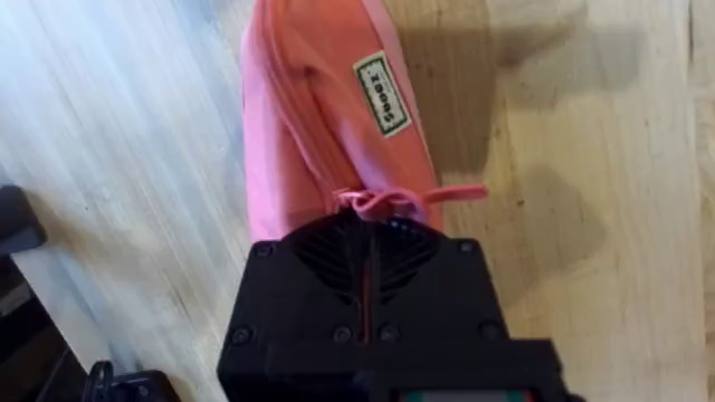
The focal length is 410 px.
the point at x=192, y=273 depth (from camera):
283 millimeters
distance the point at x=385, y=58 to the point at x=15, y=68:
228 millimeters
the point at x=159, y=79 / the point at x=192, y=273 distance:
129 millimeters
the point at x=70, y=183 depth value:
269 millimeters
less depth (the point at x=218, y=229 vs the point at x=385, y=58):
The point at x=385, y=58
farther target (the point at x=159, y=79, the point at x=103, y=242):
The point at x=103, y=242
